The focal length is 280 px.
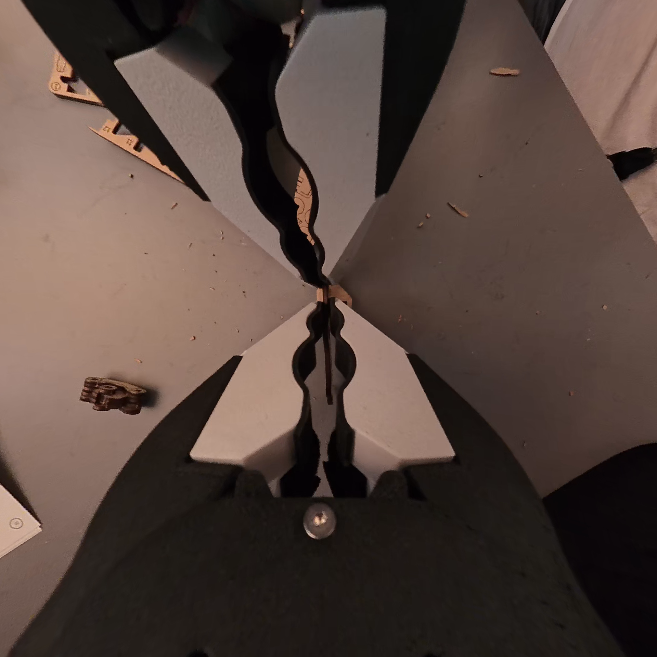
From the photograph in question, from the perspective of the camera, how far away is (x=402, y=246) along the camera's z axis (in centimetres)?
16.2

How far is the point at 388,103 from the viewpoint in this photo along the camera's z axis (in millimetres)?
63

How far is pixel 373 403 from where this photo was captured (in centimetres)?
7.8

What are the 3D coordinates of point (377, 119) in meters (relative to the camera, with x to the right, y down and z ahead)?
(0.012, -0.050, 0.067)

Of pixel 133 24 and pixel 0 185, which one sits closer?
pixel 133 24

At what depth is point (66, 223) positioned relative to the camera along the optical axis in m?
0.156

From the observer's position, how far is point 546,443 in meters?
0.164

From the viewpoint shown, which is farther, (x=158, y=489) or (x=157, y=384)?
(x=157, y=384)

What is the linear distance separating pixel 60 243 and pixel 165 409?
111 millimetres

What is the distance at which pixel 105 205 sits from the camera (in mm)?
157

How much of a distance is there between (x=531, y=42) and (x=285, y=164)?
0.164m

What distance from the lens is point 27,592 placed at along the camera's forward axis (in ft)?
0.510

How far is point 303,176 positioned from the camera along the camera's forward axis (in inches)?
6.15

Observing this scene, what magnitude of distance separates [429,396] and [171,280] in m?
0.150

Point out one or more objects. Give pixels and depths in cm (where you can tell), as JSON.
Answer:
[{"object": "dark assembled wooden block", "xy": [112, 394], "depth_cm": 14.3}, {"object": "white card", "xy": [14, 526], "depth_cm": 15.4}, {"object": "joint", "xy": [332, 295]}, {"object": "grey table", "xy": [498, 284], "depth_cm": 16.4}]

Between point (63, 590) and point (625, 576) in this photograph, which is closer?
point (63, 590)

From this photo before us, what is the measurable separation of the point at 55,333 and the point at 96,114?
4.97 inches

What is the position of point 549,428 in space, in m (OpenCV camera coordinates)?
(0.131, 0.059, 0.164)
